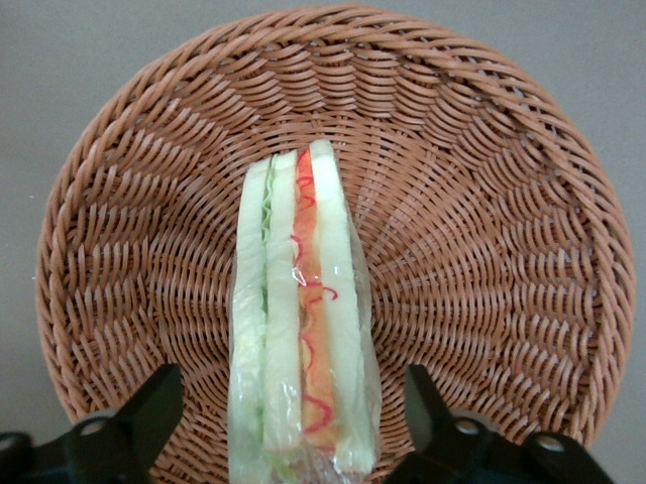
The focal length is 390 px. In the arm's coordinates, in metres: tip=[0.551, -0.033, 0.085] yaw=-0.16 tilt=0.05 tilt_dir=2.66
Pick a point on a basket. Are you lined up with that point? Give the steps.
Basket: pixel (488, 216)
Where the gripper would land: (296, 372)
Offset right in the image ~ 0.102 m
Offset up in the image ~ 0.059 m
Image right, in the arm's axes = (cos(yaw), sin(yaw)) = (cos(-0.16), sin(-0.16)) = (0.987, -0.159)
Image up, in the arm's axes = (-sin(yaw), cos(yaw)) = (0.159, 0.987)
Move = offset right * image right + offset up * image up = 0.102 * (0.987, -0.159) + 0.059 * (0.159, 0.987) = (0.110, 0.042) m
Target = tip + move = (0.551, -0.033) + (0.110, 0.042) = (0.661, 0.009) m
Distance to move = sqrt(0.110**2 + 0.042**2) = 0.118 m
Lined up (within 0.02 m)? 0.118 >= 0.02, so no
